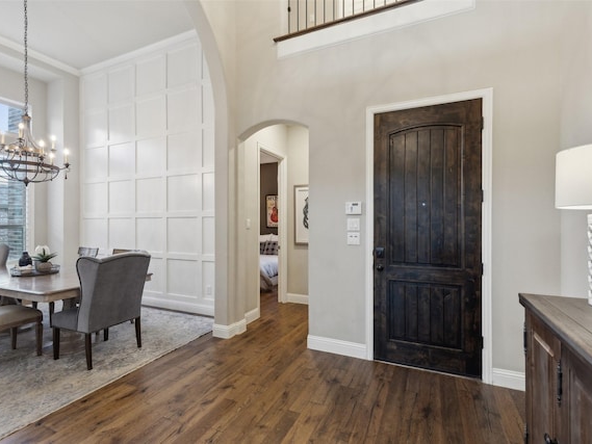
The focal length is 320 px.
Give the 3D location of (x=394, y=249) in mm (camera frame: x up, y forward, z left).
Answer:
(-245, 2926, -891)

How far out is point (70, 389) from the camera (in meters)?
2.38

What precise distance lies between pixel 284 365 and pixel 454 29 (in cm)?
324

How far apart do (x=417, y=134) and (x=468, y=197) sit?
678mm

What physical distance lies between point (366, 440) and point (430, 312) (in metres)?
1.26

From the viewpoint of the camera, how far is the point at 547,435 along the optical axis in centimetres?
131

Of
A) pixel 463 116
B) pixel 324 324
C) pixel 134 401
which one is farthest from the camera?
pixel 324 324

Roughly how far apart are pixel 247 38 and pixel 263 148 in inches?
52.4

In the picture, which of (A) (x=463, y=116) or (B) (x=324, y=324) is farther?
(B) (x=324, y=324)

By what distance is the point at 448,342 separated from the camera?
2747 millimetres

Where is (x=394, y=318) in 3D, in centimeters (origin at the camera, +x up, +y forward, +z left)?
(-88, 294, -90)

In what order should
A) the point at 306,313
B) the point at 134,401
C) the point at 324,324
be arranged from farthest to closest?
1. the point at 306,313
2. the point at 324,324
3. the point at 134,401

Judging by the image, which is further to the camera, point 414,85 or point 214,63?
point 214,63

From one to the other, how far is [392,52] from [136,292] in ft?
10.9

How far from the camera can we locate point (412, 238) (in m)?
2.85

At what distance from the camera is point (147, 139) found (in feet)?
15.8

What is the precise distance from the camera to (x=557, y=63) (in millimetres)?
2433

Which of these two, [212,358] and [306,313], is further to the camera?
[306,313]

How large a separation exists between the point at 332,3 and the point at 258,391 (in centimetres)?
469

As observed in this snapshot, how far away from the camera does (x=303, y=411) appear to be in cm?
221

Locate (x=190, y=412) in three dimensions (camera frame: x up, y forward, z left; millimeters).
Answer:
(-1306, 2167, 723)

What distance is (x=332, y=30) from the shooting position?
315 cm

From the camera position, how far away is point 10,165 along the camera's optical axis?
319cm
